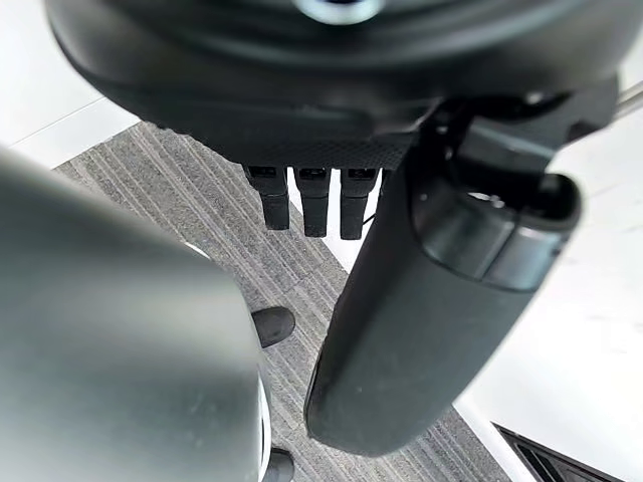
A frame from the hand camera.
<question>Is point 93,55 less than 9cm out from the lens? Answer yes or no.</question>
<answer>Yes</answer>
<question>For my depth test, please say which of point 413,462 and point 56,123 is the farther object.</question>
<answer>Point 413,462</answer>
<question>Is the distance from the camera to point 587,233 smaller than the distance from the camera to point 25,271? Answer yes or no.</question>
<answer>No</answer>
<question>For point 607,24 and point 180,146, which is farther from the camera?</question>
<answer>Point 180,146</answer>
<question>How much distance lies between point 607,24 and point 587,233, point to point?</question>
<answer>20.4cm</answer>
